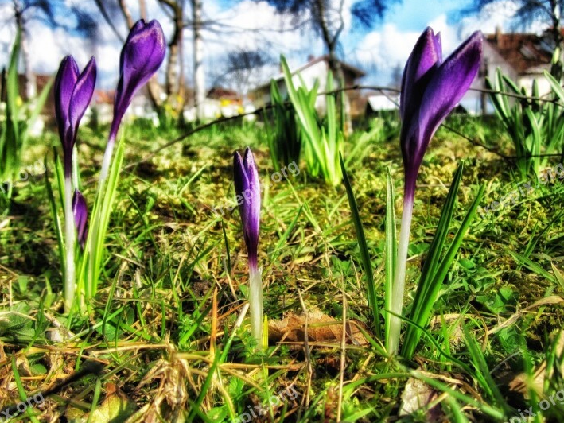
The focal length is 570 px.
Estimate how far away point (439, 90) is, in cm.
18.7
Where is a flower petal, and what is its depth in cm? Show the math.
Position in the image: (137, 65)
Endpoints: (110, 137), (154, 21)
Size in pixels = √((154 − 110)² + (137 − 21)²) = 124 px
Physical size ≈ 5.8 cm
Distance = focal length × physical size / size in pixels = 570 × 5.8 / 124 = 26.7 cm
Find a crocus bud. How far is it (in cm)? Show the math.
Position in the image: (250, 232)
Endpoints: (245, 151), (259, 348)
Size in pixels = √((259 − 245)² + (348 − 151)²) = 197 px
Physical size ≈ 7.4 cm
Distance = focal length × physical size / size in pixels = 570 × 7.4 / 197 = 21.4 cm
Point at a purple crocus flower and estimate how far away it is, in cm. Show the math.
Position in the image: (420, 127)
Endpoints: (389, 351), (439, 36)
Size in pixels = √((439 − 389)² + (351 − 36)²) = 319 px
Physical size ≈ 10.8 cm
Distance = focal length × physical size / size in pixels = 570 × 10.8 / 319 = 19.3 cm
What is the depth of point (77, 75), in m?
0.271
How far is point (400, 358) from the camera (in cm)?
21.3
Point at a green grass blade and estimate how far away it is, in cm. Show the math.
Position in the image: (362, 249)
Endpoints: (341, 155), (379, 335)
Size in pixels = √((379 − 341)² + (335 − 155)²) = 184 px
Physical size ≈ 7.0 cm
Distance = focal length × physical size / size in pixels = 570 × 7.0 / 184 = 21.7 cm
